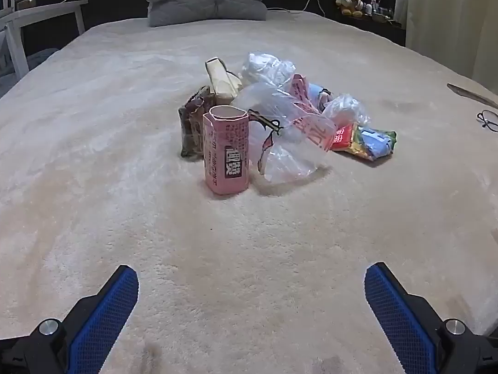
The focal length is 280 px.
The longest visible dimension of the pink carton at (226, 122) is 6.9 centimetres.
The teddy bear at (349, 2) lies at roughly 165.5 centimetres from the camera.
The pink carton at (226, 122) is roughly 3.4 centimetres across.
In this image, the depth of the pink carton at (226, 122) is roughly 19.0 centimetres.
